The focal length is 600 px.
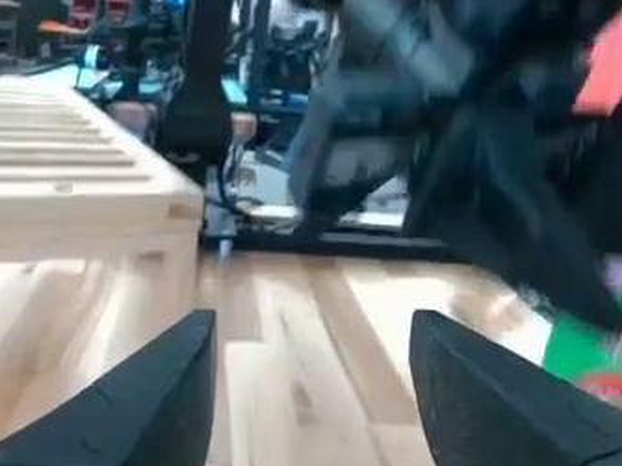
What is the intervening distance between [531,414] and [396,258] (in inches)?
24.88

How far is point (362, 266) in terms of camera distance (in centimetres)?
66.0

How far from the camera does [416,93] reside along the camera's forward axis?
8.32 inches

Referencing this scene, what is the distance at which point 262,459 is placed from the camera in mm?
347

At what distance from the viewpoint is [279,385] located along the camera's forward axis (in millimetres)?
421

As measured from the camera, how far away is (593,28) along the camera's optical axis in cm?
23.6

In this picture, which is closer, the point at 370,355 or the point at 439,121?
the point at 439,121

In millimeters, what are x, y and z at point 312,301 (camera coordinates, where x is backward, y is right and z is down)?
(-559, 1, 64)

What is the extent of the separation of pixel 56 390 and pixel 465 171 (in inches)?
11.82

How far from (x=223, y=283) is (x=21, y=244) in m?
0.353

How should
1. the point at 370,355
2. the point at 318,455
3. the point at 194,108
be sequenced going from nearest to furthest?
the point at 318,455, the point at 370,355, the point at 194,108

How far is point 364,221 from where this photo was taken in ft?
2.403

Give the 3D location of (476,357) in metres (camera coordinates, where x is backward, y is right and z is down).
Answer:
(-0.087, 0.023, 0.018)

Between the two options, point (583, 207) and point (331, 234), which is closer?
point (583, 207)

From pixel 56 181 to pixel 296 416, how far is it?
0.225 metres

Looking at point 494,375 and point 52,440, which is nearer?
point 52,440

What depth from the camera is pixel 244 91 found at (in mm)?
1947

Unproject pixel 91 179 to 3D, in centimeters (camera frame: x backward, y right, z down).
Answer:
(-25.3, -9.5, -2.3)

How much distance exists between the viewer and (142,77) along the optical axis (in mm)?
1681

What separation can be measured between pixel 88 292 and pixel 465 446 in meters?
0.475

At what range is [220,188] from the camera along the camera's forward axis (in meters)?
0.674

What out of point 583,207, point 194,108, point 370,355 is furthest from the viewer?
point 194,108
